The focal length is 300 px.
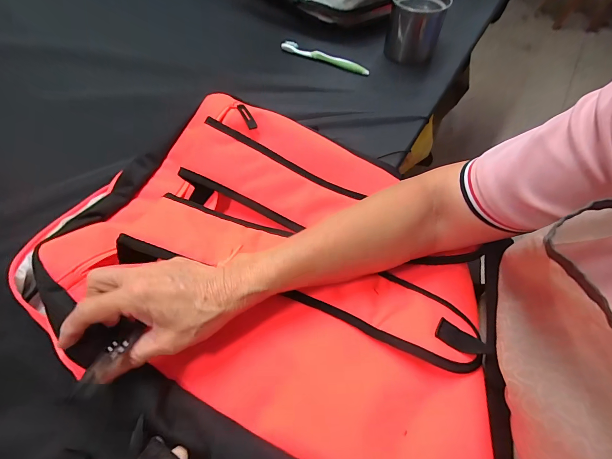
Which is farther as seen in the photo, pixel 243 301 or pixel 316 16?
pixel 316 16

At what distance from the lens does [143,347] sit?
0.245m

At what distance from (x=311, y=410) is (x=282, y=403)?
28mm

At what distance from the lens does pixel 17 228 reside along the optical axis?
0.412 meters

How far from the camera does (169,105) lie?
0.578m

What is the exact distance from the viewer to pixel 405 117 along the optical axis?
1.700ft

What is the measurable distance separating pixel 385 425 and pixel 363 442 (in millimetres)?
25

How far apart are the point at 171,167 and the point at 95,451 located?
31.2 centimetres

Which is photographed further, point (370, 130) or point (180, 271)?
point (370, 130)

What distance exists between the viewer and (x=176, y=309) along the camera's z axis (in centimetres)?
24.3

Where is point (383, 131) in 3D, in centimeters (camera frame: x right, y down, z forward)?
(12.8, -16.3, 50.3)

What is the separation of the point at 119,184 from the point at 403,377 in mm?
393

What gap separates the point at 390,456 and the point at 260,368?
5.41 inches

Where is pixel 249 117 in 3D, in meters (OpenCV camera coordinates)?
(-0.076, -0.151, 0.409)

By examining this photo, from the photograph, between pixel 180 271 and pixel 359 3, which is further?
pixel 359 3

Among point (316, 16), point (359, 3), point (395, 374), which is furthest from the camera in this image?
point (316, 16)

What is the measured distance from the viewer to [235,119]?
1.343ft

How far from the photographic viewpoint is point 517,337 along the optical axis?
0.236m

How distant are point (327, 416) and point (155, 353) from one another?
0.165 m

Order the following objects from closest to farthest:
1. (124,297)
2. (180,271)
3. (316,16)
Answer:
(124,297) → (180,271) → (316,16)

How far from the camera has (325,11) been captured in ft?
2.180

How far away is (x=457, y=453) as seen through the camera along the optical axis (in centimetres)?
26.1

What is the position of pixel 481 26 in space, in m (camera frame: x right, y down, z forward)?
(0.395, -0.459, 0.685)
